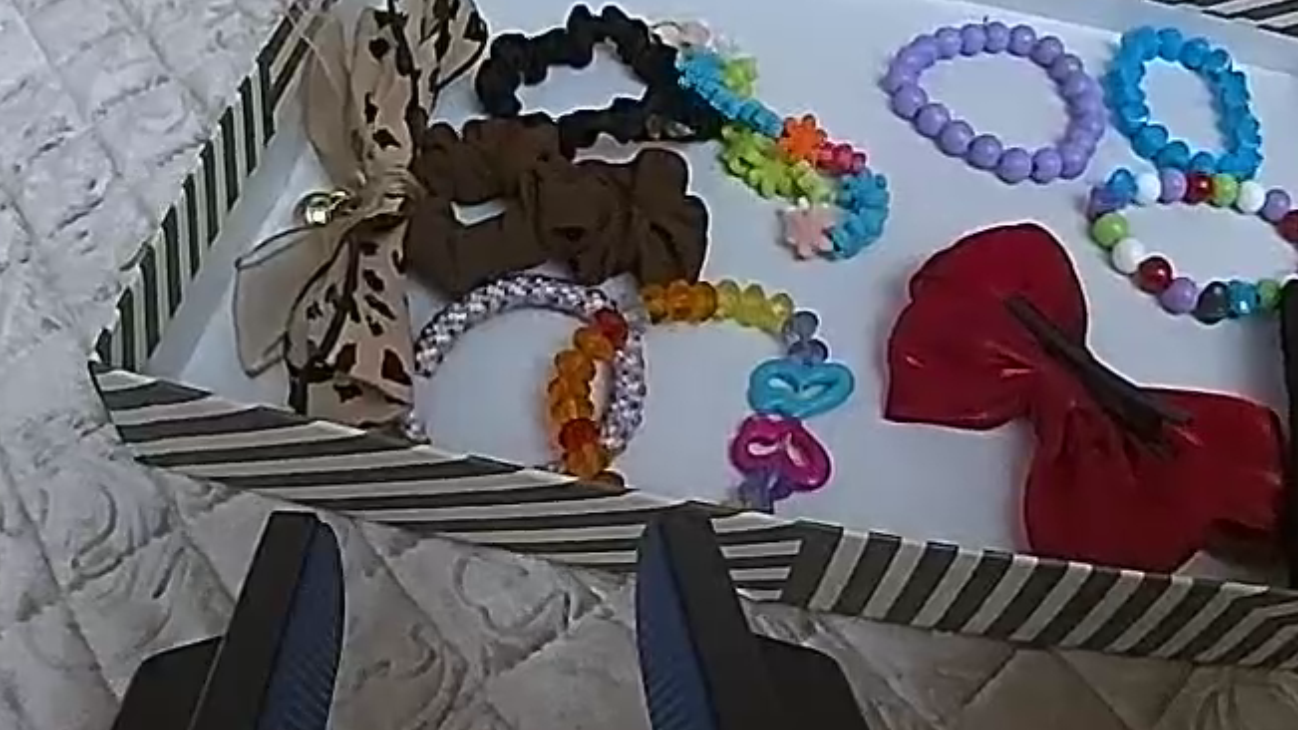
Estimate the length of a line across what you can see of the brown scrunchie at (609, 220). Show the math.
Actual size ≈ 6.8 cm
Opposite edges: (410, 211), (688, 191)
Apparent size = sqrt((688 - 410)^2 + (211 - 191)^2) = 279 px
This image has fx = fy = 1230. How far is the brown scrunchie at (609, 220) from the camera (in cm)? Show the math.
Depth = focal length * actual size / apparent size = 1230 * 6.8 / 279 = 30.0 cm
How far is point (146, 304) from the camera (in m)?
0.262
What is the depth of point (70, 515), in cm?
26.0
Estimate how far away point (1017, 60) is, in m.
0.359
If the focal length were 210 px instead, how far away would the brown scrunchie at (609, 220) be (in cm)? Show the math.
Depth = focal length * actual size / apparent size = 210 * 6.8 / 279 = 5.1 cm
